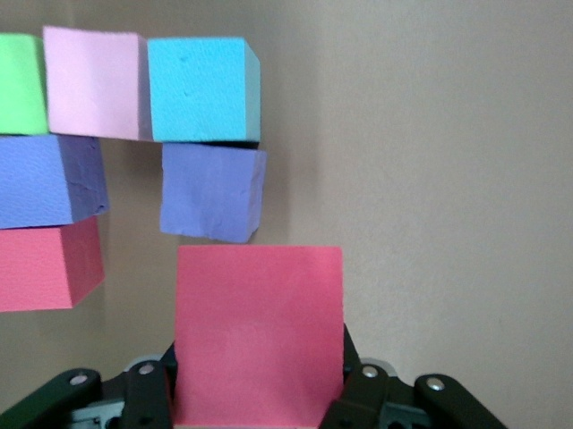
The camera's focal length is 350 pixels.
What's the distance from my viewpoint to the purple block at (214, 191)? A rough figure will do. Approx. 22 cm.
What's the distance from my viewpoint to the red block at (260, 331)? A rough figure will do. Approx. 12 cm.
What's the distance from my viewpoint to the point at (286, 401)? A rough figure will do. Approx. 12 cm.
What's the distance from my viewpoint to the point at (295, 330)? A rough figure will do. Approx. 12 cm.
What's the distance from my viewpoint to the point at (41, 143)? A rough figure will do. Approx. 22 cm.
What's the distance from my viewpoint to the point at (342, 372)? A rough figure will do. Approx. 12 cm.
